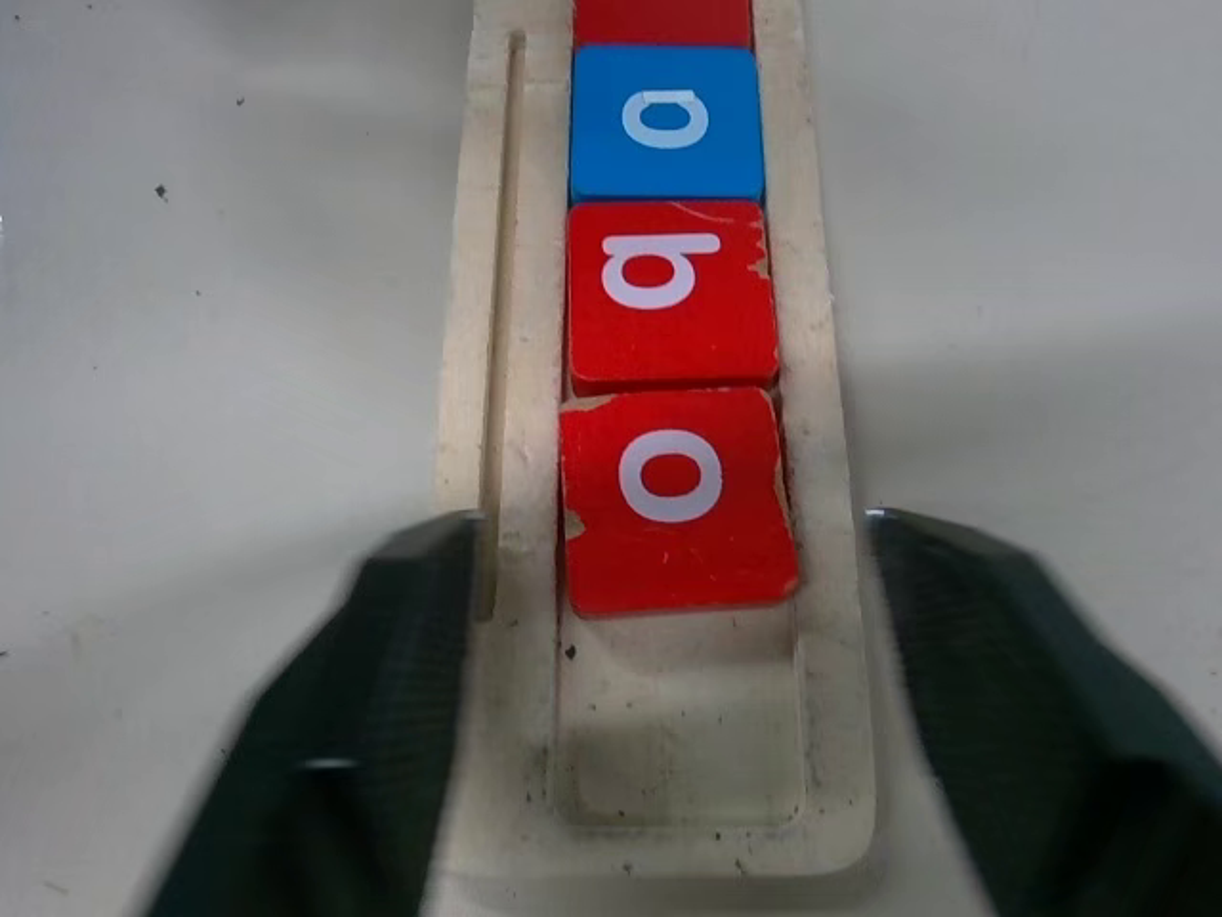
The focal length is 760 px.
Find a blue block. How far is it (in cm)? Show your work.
Pixel: (663, 115)
Edges: (571, 124), (758, 124)
Span in pixels = 758 - 571 = 187 px
True span ≈ 3.1 cm
Distance = focal length · true span / span in pixels = 760 · 3.1 / 187 = 12.6 cm
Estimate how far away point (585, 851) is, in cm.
9.4
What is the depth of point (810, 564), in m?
0.105
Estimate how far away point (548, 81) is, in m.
0.131
